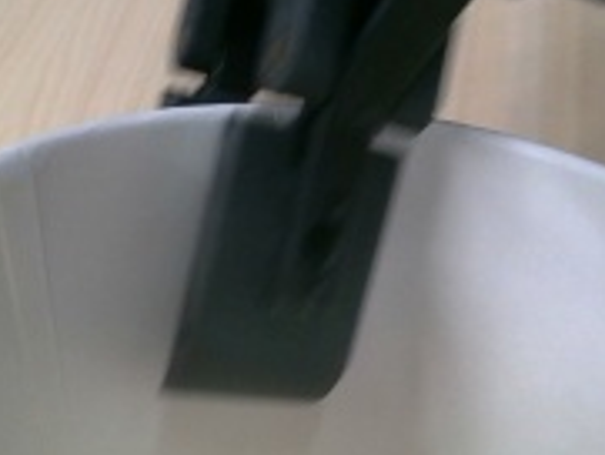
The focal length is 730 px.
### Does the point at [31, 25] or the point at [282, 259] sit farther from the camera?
point at [31, 25]

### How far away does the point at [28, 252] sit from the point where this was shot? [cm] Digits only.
7.8

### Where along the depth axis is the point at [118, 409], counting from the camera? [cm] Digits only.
8.6

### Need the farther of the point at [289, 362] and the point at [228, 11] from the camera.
point at [228, 11]

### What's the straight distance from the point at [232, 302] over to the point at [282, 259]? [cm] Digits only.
0.7

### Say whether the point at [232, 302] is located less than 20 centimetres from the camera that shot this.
yes

